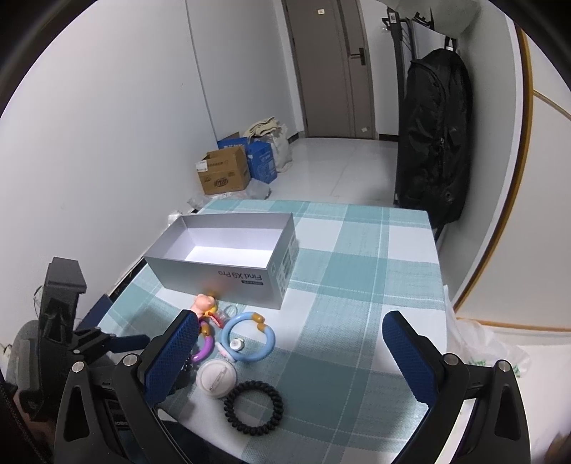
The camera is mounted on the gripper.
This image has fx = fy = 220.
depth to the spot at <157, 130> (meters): 0.872
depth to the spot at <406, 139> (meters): 0.400
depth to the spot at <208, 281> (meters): 0.231
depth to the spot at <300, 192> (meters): 1.351
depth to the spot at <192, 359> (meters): 0.186
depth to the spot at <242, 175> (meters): 1.162
